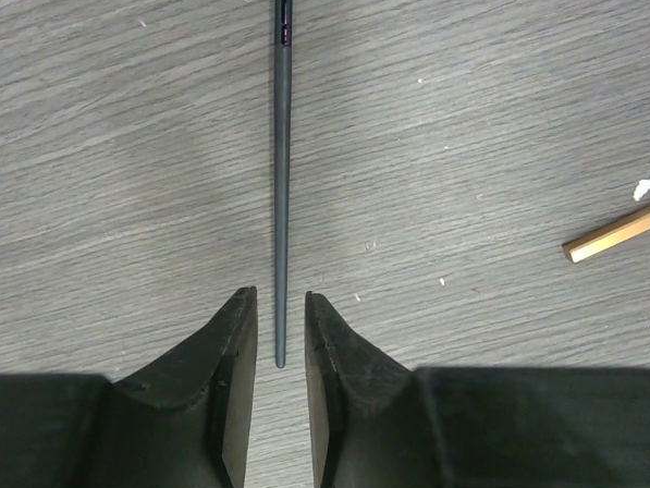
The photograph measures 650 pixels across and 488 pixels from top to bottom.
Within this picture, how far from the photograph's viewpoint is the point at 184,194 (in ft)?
0.569

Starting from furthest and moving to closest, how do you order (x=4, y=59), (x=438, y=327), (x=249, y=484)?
(x=249, y=484) > (x=438, y=327) > (x=4, y=59)

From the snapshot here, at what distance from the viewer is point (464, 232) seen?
188 mm

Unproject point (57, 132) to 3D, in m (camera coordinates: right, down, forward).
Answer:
(-0.097, -0.040, 0.162)

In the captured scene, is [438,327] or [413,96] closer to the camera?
[413,96]

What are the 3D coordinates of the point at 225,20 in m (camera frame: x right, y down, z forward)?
(-0.033, -0.075, 0.155)

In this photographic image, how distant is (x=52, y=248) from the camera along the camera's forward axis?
17.6cm

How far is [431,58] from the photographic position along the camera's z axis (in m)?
0.165

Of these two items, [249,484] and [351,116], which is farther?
[249,484]

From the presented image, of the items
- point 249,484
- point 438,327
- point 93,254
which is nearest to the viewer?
point 93,254

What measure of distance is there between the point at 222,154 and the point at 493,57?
0.101m

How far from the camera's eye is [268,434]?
0.214 m

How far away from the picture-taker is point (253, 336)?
139mm

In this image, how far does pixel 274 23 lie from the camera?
15.6 centimetres

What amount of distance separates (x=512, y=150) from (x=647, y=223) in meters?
0.059

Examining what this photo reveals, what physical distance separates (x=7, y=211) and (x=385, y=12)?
0.156 metres

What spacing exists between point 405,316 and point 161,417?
0.163 m

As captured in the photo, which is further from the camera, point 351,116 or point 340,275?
point 340,275

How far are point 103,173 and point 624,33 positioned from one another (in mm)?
190

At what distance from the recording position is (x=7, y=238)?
0.567ft

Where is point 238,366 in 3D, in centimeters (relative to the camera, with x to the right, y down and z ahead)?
(-1.9, 2.7, 10.1)

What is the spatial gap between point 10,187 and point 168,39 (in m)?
0.082

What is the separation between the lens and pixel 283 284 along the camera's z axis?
0.188 meters
